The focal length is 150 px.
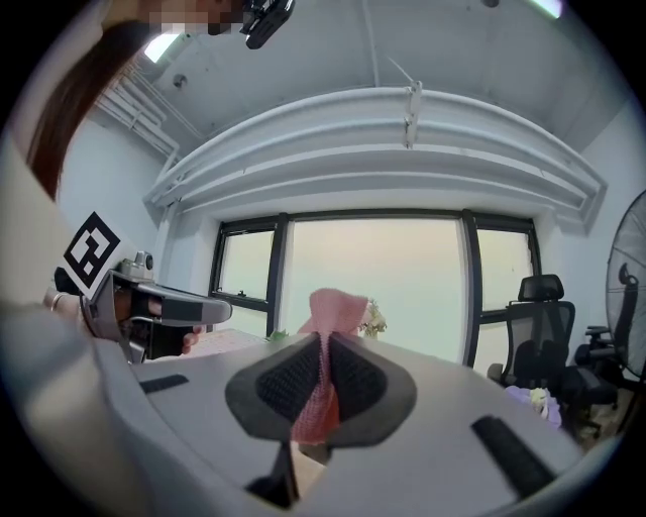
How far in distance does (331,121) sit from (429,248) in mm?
1171

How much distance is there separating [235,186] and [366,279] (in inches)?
62.34

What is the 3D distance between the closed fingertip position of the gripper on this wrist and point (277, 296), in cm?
133.5

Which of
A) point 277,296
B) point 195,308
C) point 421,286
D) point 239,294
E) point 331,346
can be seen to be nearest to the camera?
point 331,346

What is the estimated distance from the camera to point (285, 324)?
136.6cm

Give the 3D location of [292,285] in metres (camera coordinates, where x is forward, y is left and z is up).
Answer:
(1.417, 0.310, -0.254)

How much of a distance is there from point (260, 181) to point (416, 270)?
158.5 cm

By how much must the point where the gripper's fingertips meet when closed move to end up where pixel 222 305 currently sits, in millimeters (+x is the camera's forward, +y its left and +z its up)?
(39, 105, 2)

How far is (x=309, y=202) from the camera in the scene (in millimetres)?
1241

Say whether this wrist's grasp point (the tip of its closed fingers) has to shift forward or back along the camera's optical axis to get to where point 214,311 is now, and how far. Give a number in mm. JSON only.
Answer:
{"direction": "forward", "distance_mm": 28}

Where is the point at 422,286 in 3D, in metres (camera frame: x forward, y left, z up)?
(1.091, -0.778, -0.222)

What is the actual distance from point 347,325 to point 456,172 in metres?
1.392

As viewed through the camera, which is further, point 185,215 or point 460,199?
point 185,215

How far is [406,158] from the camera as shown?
91.0 cm

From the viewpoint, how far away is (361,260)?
1276mm

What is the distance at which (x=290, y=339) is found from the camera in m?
0.089

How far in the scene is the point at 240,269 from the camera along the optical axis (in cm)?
160.3

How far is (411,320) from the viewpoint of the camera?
3.497ft

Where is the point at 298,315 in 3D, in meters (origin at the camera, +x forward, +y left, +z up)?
(1.348, 0.246, -0.526)

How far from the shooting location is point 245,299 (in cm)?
141.7

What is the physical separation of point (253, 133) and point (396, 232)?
1295 millimetres

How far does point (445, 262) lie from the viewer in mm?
1067

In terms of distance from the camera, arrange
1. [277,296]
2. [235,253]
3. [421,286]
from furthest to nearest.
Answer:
[235,253], [277,296], [421,286]

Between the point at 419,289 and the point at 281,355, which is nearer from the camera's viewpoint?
the point at 281,355

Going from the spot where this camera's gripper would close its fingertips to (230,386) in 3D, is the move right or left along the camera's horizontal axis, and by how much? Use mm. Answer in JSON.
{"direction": "left", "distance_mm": 28}

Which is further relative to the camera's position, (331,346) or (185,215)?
(185,215)

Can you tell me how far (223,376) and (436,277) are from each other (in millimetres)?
1393
